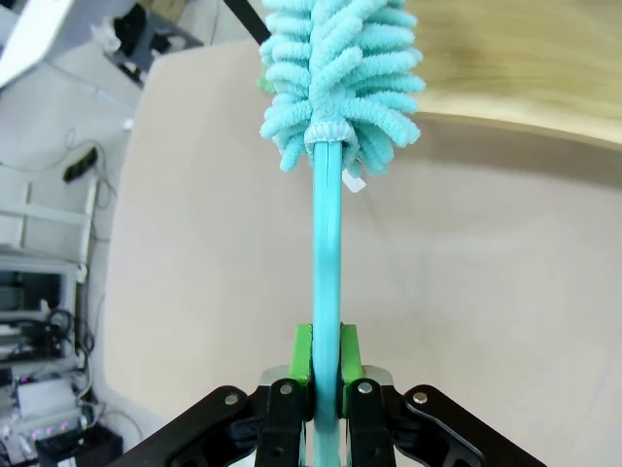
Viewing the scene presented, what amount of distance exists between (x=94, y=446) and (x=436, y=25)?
216.0 cm

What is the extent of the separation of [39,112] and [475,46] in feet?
11.069

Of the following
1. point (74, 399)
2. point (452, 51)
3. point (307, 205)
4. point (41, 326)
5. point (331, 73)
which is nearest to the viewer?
point (331, 73)

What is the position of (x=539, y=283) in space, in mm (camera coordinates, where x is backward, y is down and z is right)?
(-345, 50, 257)

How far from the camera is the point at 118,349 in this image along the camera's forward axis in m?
0.516

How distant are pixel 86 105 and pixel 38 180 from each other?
2.402 feet

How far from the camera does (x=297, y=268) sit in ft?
1.417

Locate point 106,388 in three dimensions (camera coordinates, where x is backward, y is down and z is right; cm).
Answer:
(-163.4, 84.4, -118.5)

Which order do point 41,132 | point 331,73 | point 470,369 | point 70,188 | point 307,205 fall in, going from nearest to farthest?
1. point 331,73
2. point 470,369
3. point 307,205
4. point 70,188
5. point 41,132

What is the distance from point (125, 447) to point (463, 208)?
6.945ft

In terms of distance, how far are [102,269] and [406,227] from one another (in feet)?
6.065

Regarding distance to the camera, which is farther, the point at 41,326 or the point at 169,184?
the point at 41,326

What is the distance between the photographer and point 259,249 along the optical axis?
17.68 inches

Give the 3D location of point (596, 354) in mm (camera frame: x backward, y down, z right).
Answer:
(-312, 138, 339)

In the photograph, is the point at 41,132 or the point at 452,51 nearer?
the point at 452,51

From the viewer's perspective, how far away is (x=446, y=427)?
85 mm

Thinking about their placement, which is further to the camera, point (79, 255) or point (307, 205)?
point (79, 255)

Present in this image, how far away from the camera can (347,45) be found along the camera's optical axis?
110 mm

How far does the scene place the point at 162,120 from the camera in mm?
522

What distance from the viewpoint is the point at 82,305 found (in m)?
1.717

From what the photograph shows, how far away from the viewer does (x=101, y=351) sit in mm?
1661

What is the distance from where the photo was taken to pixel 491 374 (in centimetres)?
35.2

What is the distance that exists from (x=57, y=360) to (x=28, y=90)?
2.691 m
